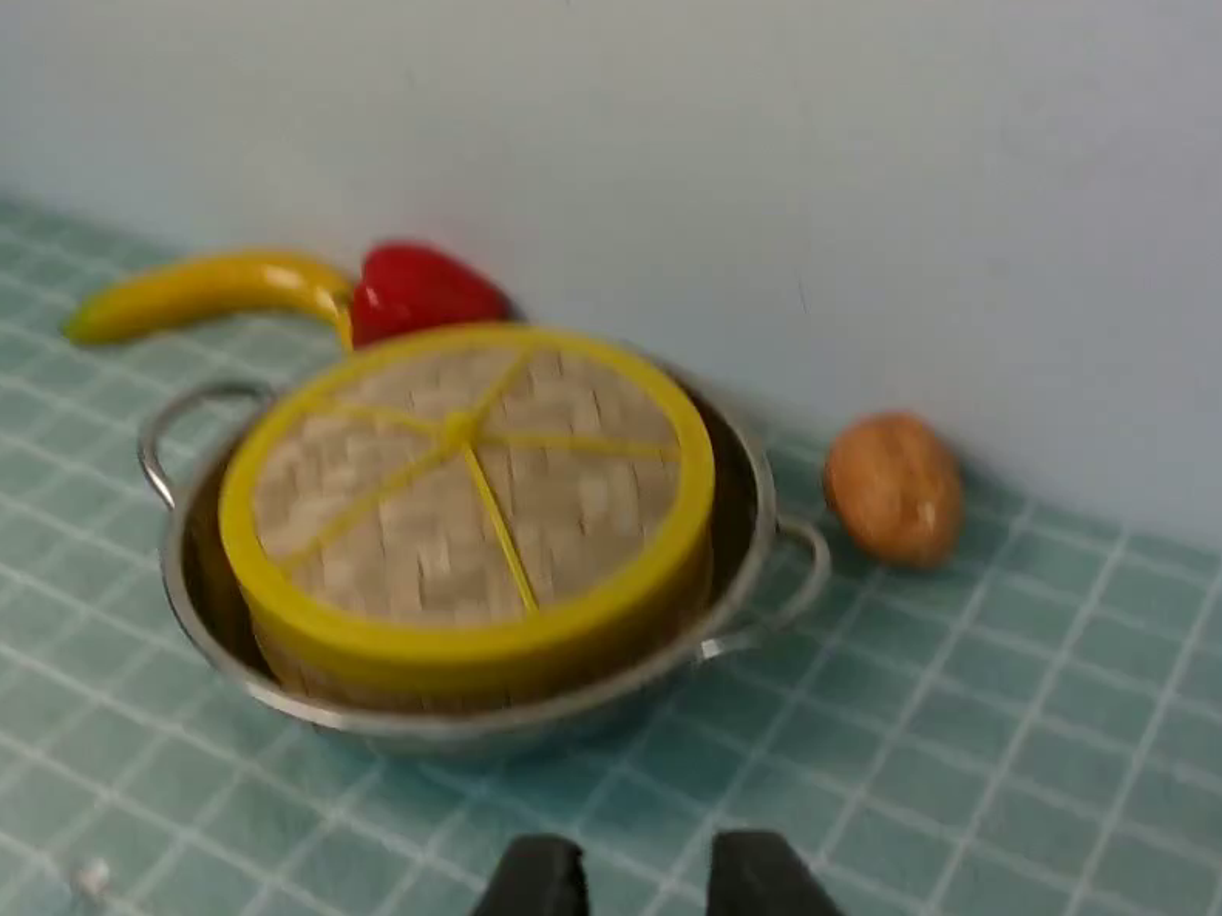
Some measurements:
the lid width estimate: 0.221 m
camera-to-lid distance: 0.612 m
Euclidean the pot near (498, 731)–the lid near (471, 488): 0.113 m
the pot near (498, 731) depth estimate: 0.565 m
